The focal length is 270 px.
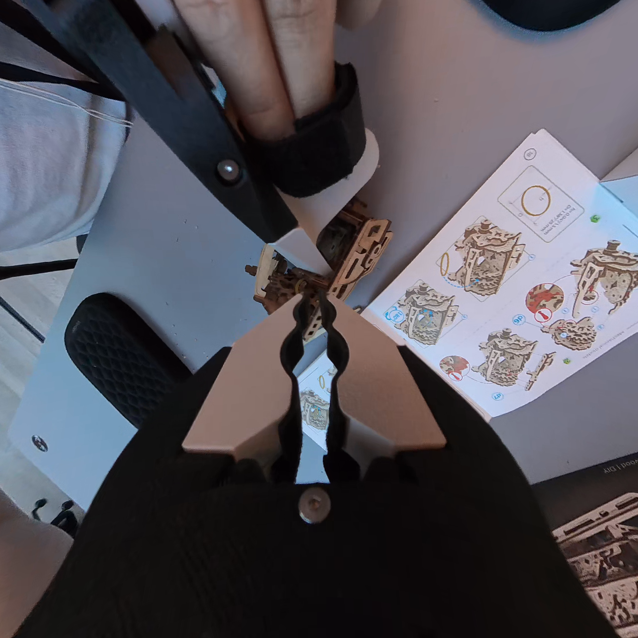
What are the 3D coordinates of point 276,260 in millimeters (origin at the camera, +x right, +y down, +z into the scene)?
(-27, -38, 172)

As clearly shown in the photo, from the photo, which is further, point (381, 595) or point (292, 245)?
point (292, 245)

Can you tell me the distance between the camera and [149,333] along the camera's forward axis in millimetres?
299

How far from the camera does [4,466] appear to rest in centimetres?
228.3

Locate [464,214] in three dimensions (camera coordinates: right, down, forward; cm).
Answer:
(9.9, -7.1, 18.3)

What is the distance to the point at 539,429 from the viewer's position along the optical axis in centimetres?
22.0

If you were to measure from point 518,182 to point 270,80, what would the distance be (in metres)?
0.173

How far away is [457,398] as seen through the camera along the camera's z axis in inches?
3.00

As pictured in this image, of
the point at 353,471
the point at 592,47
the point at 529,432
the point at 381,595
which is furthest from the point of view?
the point at 353,471

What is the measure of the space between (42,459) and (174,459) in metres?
0.665

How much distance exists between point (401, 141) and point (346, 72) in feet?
0.419

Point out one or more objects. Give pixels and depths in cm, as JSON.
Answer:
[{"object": "instruction sheet", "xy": [517, 276], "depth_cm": 18.5}]

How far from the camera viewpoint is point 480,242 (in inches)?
7.27

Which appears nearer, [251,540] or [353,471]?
[251,540]

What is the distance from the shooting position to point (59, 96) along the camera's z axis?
0.645 ft

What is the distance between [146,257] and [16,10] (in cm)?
16.5

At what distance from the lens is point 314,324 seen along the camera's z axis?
6.91 inches

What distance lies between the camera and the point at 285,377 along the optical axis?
0.272 feet
